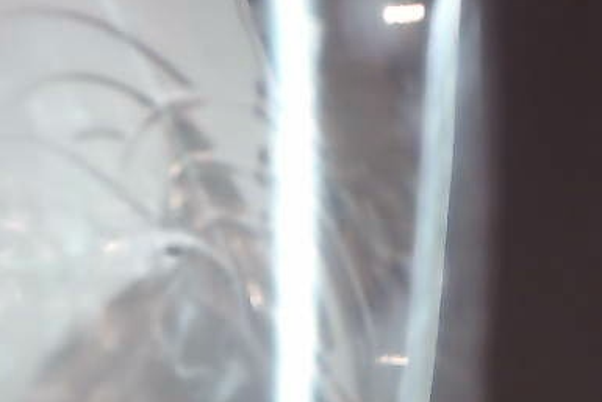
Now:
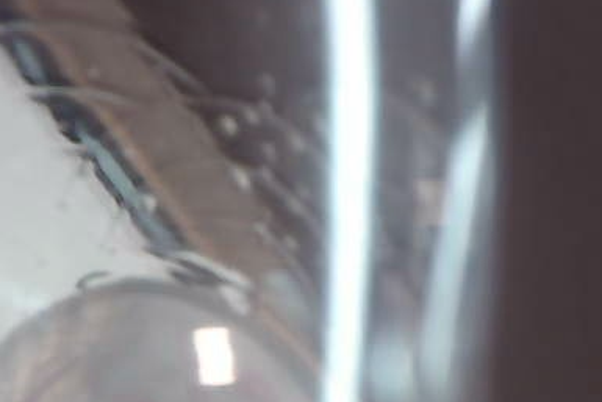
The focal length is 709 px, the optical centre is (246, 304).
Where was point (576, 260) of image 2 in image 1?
out of view
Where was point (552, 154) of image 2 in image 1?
out of view
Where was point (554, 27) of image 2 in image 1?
out of view
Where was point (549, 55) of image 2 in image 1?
out of view
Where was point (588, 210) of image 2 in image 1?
out of view
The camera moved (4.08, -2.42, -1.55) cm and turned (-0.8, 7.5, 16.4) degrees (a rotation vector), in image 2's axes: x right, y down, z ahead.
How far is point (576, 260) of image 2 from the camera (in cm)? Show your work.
Same point in image 1: out of view, so can't triangulate
Depth by eye: about 56.5 cm
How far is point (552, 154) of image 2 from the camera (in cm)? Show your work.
Same point in image 1: out of view, so can't triangulate
Depth by eye: about 53.6 cm
